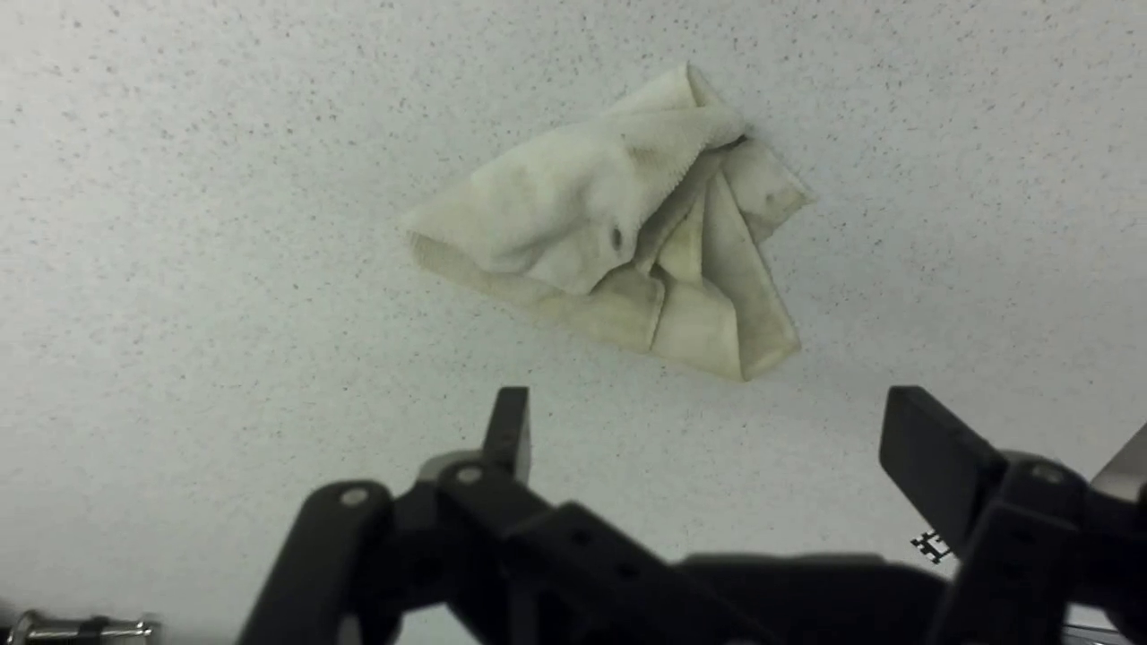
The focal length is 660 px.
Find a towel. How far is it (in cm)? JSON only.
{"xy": [603, 229], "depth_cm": 31.7}
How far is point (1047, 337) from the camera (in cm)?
39.3
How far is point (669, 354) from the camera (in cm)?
37.7
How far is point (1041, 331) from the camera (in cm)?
39.0
